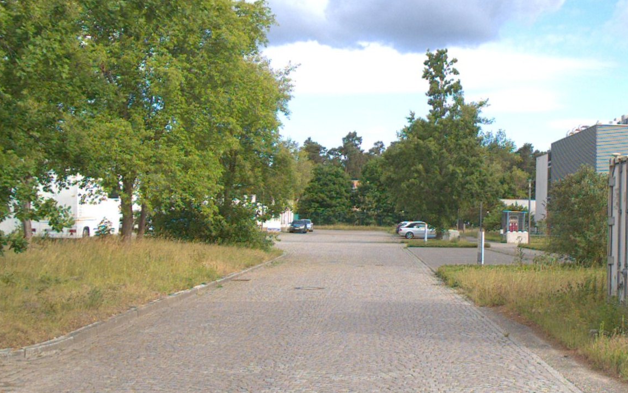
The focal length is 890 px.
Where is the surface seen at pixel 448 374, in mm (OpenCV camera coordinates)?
(1340, 1688, 8697)

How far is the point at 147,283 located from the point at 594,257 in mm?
14909

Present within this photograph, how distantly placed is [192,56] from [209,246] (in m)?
6.04

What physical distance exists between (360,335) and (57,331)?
12.6 ft

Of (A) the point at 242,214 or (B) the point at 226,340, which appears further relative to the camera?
(A) the point at 242,214

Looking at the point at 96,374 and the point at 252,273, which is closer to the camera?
the point at 96,374

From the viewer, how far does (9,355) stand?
1045 cm

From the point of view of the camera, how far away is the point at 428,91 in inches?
2671

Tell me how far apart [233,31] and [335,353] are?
66.5 feet

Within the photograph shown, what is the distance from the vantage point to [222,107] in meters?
28.9

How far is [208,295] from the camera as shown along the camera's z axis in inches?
745

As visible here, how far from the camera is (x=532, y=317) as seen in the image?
13670 millimetres

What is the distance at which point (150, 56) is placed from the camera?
27.1m

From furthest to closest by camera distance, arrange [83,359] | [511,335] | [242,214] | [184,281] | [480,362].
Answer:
[242,214] > [184,281] > [511,335] > [83,359] > [480,362]

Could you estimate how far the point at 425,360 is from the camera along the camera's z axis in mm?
9486

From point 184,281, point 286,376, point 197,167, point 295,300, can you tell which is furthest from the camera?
point 197,167

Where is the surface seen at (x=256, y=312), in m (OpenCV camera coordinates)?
(-0.96, 1.86, 15.05)

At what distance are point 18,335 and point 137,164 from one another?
15762mm

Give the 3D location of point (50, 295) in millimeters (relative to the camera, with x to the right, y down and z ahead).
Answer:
(-4217, 1510, 14725)

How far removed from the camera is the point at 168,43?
28111 millimetres

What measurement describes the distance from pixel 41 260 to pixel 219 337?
28.9 feet

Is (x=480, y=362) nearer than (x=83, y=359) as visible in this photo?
Yes

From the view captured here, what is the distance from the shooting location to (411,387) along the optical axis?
26.1 ft
